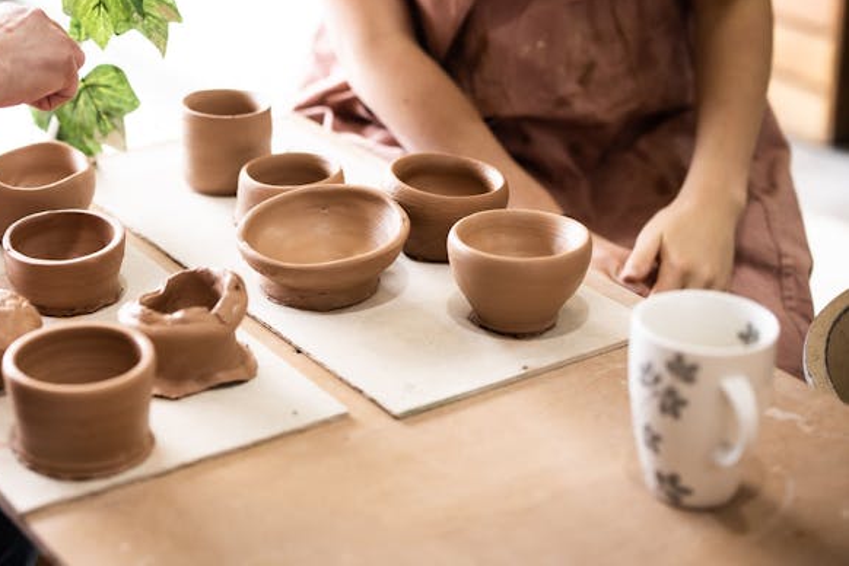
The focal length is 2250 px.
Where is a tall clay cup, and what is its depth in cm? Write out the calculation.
Pixel: (80, 398)
Edge pixels: (73, 479), (88, 323)
Apparent size = √((88 − 73)² + (479 − 323)²) = 157 px
Actual size ≈ 8.7 cm
Depth = focal length × actual size / apparent size = 2250 × 8.7 / 157 = 124.7 cm
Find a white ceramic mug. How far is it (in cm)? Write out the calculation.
Pixel: (698, 390)
Edge pixels: (686, 506), (708, 291)
Apparent size = √((708 − 686)² + (506 − 291)²) = 216 px
Actual size ≈ 11.6 cm
Depth = focal length × actual size / apparent size = 2250 × 11.6 / 216 = 120.8 cm
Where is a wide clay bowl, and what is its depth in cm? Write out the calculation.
Pixel: (323, 244)
Edge pixels: (242, 257), (407, 229)
Apparent size = √((407 − 242)² + (257 − 229)²) = 167 px
Actual size ≈ 10.8 cm
Depth = focal length × actual size / apparent size = 2250 × 10.8 / 167 = 145.5 cm
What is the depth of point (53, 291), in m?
1.396
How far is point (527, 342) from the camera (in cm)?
137.2
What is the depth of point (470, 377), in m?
1.332
